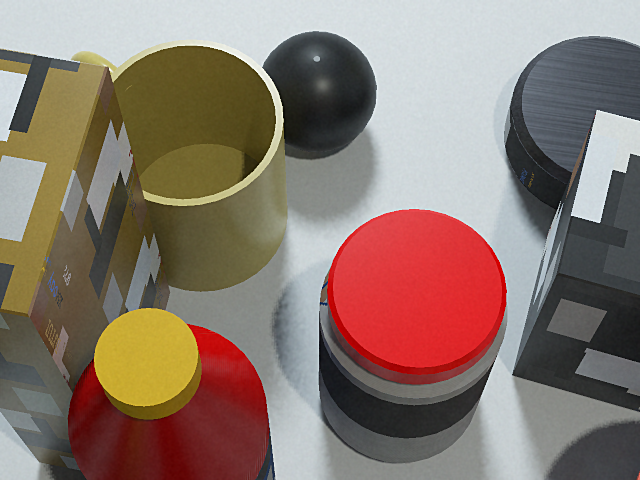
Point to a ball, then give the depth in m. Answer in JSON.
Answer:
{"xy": [322, 90], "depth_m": 0.563}

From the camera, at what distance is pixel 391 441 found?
510 mm

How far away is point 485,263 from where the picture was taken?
45.7 centimetres

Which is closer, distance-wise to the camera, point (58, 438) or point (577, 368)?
point (58, 438)

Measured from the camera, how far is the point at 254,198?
51.7cm

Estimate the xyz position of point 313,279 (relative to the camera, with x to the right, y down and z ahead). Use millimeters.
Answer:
(-3, 18, 582)

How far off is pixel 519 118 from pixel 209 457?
10.18 inches

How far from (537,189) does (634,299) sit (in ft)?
0.461

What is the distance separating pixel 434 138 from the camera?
0.614 metres

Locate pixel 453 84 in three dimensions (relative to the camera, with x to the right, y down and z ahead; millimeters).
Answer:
(67, -78, 627)

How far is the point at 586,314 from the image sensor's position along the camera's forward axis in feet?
1.577

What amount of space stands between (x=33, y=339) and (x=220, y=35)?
0.945 feet

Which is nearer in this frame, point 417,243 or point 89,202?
point 89,202

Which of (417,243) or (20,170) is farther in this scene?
(417,243)

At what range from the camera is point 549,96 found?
1.913 feet

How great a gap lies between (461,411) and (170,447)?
0.151 m

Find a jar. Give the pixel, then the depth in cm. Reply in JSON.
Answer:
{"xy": [409, 333], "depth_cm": 44.6}

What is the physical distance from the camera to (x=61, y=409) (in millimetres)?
456

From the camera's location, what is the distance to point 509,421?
0.553m
